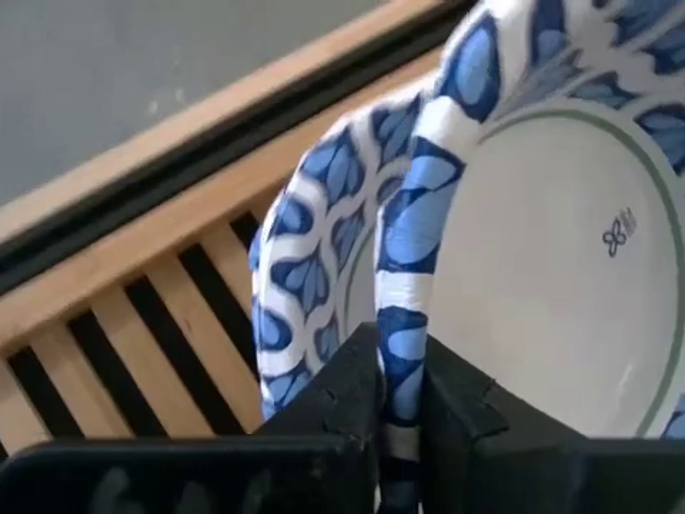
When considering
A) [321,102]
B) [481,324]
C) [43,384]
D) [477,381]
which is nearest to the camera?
[477,381]

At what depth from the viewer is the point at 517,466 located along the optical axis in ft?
0.15

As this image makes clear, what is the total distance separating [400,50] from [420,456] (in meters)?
0.20

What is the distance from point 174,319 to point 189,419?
0.04 meters

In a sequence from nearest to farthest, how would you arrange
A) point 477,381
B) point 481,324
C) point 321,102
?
point 477,381
point 481,324
point 321,102

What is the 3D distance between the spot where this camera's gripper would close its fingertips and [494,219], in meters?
0.05

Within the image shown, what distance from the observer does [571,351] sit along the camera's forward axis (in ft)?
0.48

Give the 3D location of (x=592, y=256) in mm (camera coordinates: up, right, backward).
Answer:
(0, 79, -144)

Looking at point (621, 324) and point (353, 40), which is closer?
point (621, 324)

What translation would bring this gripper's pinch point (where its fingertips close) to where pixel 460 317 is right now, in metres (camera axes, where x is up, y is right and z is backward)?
(0.003, 0.022, -0.020)

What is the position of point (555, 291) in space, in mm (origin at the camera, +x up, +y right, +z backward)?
(-11, 66, -142)

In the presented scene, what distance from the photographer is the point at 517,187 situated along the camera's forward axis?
129 millimetres

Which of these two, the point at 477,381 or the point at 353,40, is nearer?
the point at 477,381

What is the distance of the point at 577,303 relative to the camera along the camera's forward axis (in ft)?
0.48

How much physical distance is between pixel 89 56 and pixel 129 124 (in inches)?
1.64

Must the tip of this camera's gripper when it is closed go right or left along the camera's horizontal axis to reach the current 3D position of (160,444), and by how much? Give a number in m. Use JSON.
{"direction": "left", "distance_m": 0.025}

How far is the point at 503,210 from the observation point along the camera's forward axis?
12.9cm

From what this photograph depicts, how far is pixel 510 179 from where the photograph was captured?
12.7cm

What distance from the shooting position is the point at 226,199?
20.1cm

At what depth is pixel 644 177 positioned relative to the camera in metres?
0.14

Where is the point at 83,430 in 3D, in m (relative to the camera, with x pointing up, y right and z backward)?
(-0.069, -0.103, -0.183)

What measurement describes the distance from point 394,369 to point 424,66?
19.0 centimetres

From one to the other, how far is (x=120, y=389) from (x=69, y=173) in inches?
3.76

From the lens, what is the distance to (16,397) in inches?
7.16

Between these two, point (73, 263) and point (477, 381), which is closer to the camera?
point (477, 381)

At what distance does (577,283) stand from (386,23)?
16.2 cm

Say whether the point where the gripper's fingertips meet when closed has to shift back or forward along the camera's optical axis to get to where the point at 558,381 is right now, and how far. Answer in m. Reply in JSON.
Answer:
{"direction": "forward", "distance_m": 0.037}
